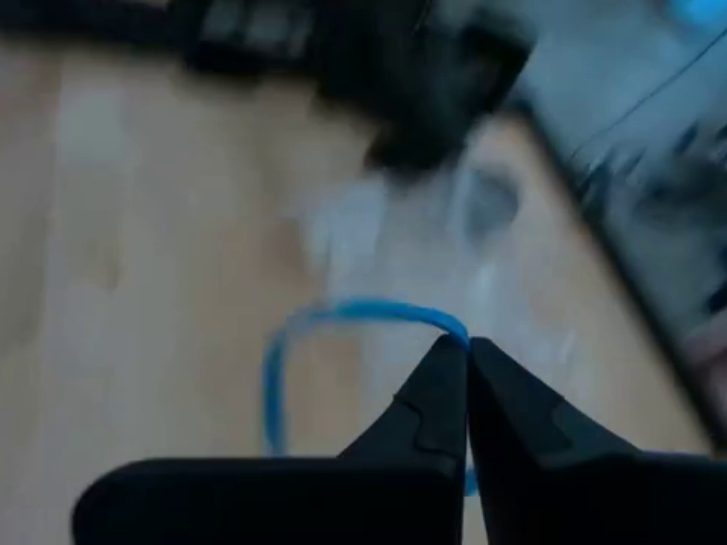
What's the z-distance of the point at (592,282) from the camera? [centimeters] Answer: approximately 50.7 centimeters
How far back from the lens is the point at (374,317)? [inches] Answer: approximately 15.3 inches
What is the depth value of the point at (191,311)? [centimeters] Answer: approximately 34.4 centimeters
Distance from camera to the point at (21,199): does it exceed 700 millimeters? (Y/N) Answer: N
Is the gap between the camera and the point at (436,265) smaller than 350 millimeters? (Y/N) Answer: N
